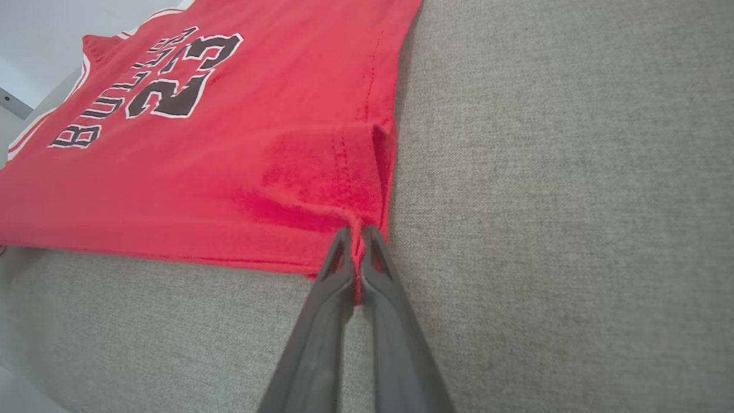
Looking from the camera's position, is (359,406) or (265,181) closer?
(359,406)

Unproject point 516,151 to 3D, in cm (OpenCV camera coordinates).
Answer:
(5.6, -2.1, 11.3)

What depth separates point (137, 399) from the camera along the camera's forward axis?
121 mm

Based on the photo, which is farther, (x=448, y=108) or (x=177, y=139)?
(x=177, y=139)

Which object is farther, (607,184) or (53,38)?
(53,38)

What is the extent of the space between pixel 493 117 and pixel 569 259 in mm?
64

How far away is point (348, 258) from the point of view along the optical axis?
89 mm

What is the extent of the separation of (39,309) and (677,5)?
0.387 m

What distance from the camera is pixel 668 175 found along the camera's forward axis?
92 mm

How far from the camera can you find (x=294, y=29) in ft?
0.682

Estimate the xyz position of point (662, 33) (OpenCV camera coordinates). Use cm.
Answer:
(12.4, -7.3, 12.0)

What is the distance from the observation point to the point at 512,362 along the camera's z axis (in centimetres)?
8.3

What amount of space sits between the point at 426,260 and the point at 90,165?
9.60 inches

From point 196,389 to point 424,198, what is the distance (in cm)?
12.2

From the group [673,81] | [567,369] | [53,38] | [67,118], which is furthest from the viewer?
[53,38]

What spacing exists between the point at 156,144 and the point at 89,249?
0.075 m

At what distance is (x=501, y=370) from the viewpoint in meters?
0.083

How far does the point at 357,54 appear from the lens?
16.7cm

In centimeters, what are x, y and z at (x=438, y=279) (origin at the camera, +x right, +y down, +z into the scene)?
(2.5, 2.5, 10.1)

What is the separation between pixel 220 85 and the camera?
201 millimetres

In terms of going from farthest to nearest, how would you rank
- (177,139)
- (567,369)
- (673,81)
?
(177,139) → (673,81) → (567,369)

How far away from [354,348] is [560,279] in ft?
0.233

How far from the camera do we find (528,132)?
115 mm
